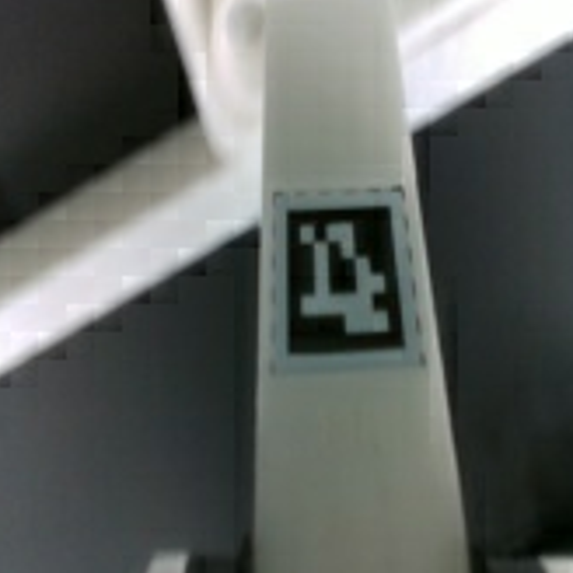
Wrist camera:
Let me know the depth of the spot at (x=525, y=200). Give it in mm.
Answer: Depth: 303mm.
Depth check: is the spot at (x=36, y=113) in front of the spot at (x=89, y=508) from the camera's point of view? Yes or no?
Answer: Yes.
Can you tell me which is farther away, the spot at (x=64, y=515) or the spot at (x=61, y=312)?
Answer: That's the spot at (x=64, y=515).
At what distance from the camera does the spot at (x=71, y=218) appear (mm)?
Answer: The camera is 274mm from the spot at (x=71, y=218).
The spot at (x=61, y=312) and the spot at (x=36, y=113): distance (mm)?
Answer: Best guess: 53mm.
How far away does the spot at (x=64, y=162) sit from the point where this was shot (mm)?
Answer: Its depth is about 274mm.
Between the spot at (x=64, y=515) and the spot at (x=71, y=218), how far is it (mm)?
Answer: Around 154mm.
